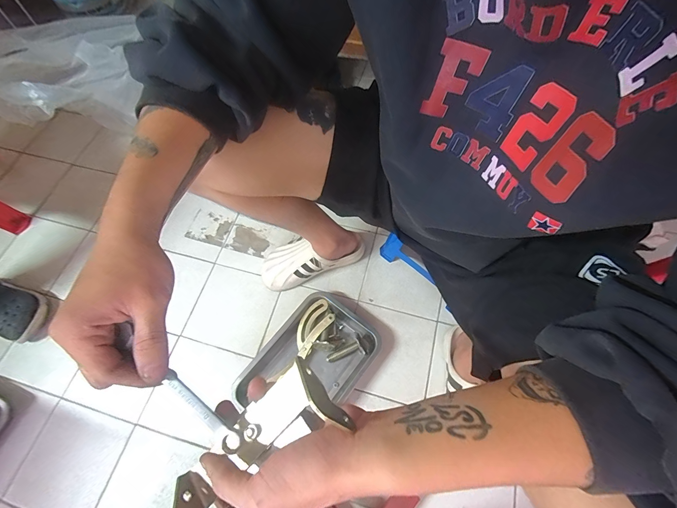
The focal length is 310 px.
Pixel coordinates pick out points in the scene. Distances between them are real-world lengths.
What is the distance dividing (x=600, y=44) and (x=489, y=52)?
2.76 inches

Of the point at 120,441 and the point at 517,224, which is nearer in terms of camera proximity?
the point at 517,224

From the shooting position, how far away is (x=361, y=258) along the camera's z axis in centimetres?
83.9

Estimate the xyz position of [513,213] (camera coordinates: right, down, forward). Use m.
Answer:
(0.147, -0.034, 0.257)

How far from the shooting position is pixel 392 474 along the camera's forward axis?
0.183 m

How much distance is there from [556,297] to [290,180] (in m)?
0.347

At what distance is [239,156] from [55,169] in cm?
103.4

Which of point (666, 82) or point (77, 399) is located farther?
point (77, 399)

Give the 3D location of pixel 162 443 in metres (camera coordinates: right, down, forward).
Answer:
(-0.393, 0.425, 0.693)

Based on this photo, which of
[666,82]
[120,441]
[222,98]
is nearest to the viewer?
[666,82]

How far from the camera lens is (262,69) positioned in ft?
1.036

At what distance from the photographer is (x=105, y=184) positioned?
1.168 meters

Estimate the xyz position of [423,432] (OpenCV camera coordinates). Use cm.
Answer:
(5.5, 11.5, 19.7)

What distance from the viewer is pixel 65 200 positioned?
1086 mm

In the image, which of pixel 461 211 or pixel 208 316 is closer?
pixel 461 211

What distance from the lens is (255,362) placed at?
0.706 metres

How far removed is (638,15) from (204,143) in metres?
0.327

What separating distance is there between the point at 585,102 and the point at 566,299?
0.194 metres

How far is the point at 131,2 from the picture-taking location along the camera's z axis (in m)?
1.661

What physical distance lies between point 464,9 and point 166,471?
3.004 ft

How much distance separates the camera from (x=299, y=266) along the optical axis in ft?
2.463

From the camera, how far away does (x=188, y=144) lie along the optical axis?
0.292m

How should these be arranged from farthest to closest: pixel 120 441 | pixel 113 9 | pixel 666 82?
pixel 113 9 > pixel 120 441 > pixel 666 82
